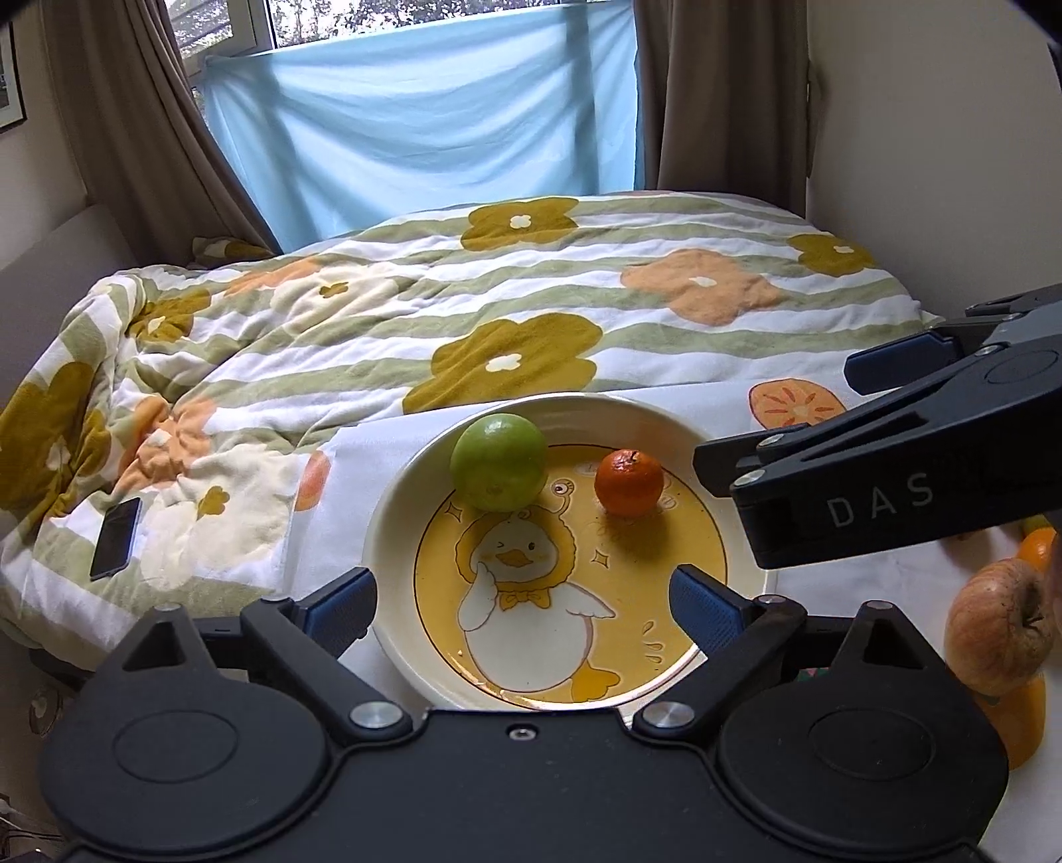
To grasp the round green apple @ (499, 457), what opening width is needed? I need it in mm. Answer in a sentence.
Edge to edge, the round green apple @ (499, 457) spans 48 mm.
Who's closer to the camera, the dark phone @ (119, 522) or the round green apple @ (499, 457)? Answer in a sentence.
Of the two, the dark phone @ (119, 522) and the round green apple @ (499, 457), the one nearest the camera is the round green apple.
